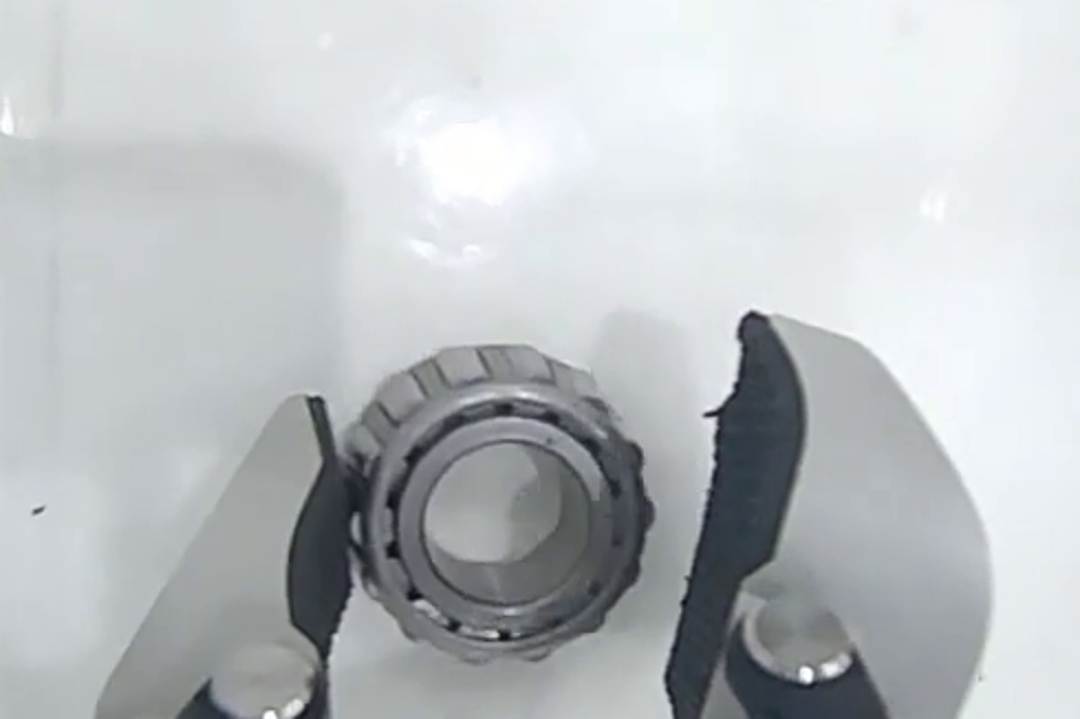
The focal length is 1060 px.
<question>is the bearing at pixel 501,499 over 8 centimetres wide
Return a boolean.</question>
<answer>False</answer>
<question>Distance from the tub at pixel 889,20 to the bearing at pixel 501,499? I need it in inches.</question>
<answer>They're about 3.1 inches apart.</answer>
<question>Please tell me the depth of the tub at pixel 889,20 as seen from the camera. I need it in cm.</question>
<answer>I'd say 13.2 centimetres.</answer>
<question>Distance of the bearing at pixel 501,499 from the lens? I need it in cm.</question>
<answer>Estimated at 13.0 centimetres.</answer>
